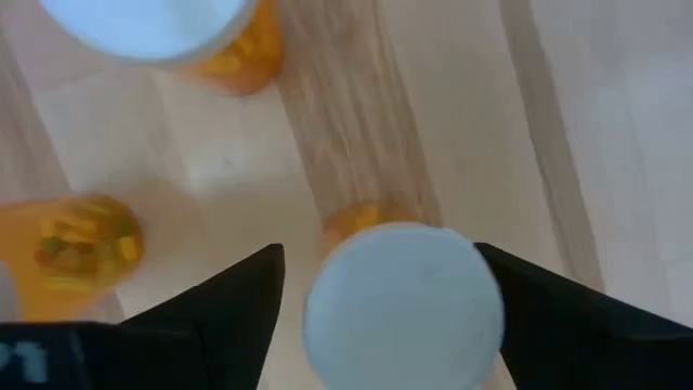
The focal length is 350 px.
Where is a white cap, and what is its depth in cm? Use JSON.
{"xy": [403, 325], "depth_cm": 7.6}
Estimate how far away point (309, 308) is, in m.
0.07
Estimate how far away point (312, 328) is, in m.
0.07
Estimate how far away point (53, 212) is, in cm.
12.2
